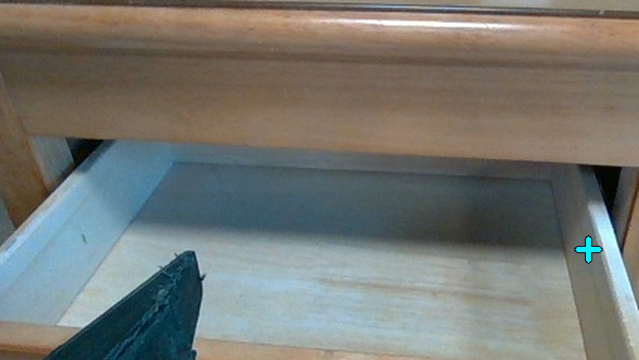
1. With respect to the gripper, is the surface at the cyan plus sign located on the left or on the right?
I'm going with right.
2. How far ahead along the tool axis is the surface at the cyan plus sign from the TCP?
20.7 centimetres forward.
